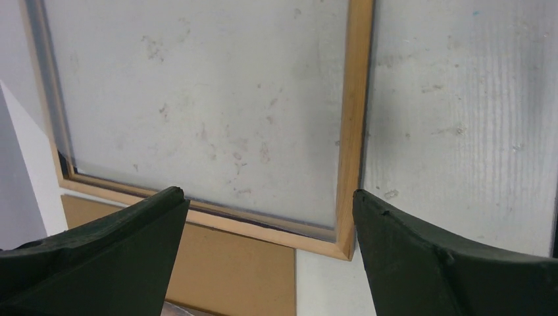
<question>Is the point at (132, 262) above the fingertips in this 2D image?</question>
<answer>No.</answer>
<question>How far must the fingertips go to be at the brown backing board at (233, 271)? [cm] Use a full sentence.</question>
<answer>Right now, the brown backing board at (233, 271) is 23cm from the gripper tips.</answer>
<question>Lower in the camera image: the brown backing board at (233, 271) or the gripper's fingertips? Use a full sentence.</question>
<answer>In the camera image, the brown backing board at (233, 271) appears lower than the gripper's fingertips.</answer>
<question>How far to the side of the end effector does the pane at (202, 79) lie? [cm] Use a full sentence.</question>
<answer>The lateral shift required before the jaws line up with the pane at (202, 79) is 8cm to the left.</answer>
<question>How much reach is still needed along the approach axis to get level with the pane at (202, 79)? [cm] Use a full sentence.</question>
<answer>Looking down the gripper's axis, the fingertips are behind the pane at (202, 79) by 17cm.</answer>
